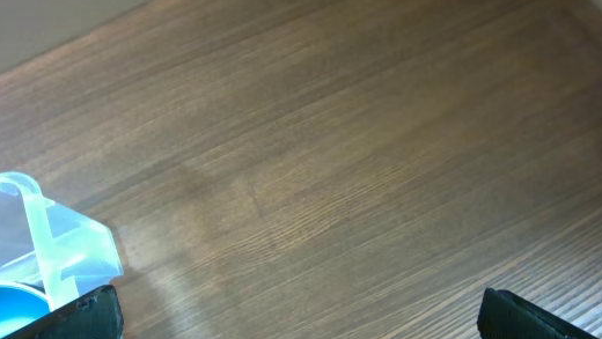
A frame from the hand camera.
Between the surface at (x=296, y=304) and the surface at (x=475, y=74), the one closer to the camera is the surface at (x=296, y=304).
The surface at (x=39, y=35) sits 475 millimetres from the camera.
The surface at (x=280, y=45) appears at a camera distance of 473 millimetres.
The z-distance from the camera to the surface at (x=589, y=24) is 450 millimetres.
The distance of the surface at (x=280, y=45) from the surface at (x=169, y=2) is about 169 millimetres.
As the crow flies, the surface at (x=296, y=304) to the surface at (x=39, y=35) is 456 millimetres.
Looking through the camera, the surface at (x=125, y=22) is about 501 millimetres away.
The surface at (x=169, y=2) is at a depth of 505 millimetres.
